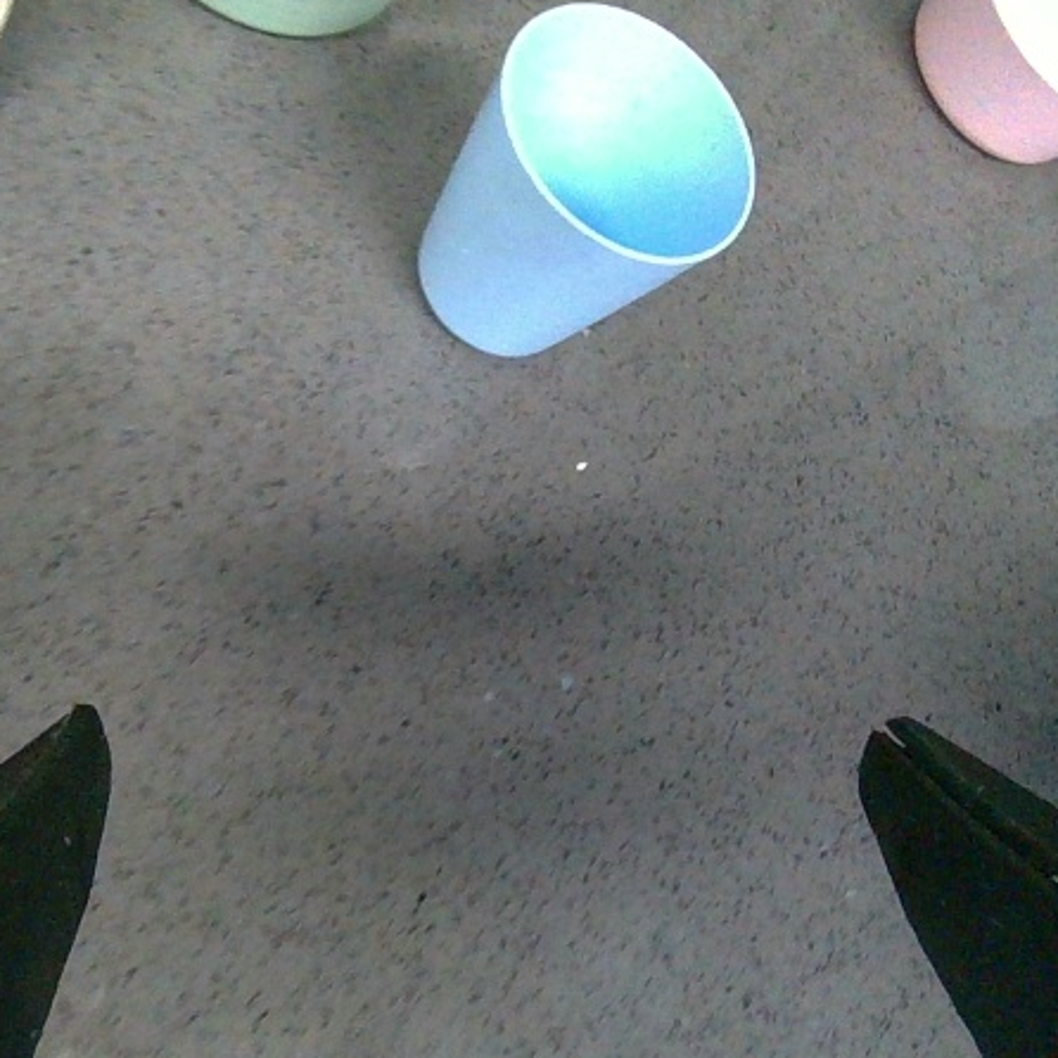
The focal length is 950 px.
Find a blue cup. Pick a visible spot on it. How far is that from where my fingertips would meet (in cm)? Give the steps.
Where the fingertips would meet: pixel (475, 746), depth: about 10.2 cm
Blue cup: pixel (601, 176), depth: about 29.2 cm
Ahead = object depth - fingertip depth = 29.2 - 10.2 = 19.0 cm
Right of the fingertips: about 5.6 cm
Down from the fingertips: about -13.6 cm
Distance = sqrt(ahead^2 + right^2 + down^2) = sqrt(19.0^2 + 5.6^2 + (-13.6)^2) = 24.0 cm
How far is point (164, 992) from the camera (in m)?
0.226
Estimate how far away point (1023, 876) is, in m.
0.078
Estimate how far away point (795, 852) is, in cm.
29.9
